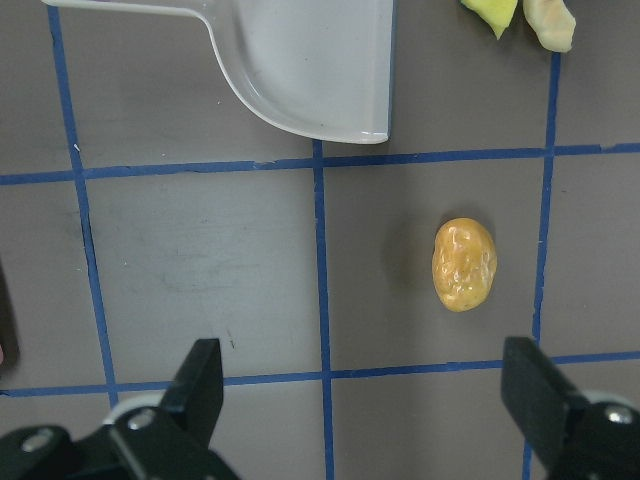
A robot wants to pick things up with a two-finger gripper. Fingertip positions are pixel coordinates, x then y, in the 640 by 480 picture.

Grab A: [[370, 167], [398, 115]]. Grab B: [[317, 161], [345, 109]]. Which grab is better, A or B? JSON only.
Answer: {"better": "B", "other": "slips"}

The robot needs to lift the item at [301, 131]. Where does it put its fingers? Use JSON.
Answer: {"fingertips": [[258, 139], [292, 103]]}

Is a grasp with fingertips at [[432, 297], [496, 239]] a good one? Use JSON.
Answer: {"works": true}

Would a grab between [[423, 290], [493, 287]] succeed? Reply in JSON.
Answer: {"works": true}

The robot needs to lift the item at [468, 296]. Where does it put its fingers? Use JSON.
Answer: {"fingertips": [[423, 263], [499, 263]]}

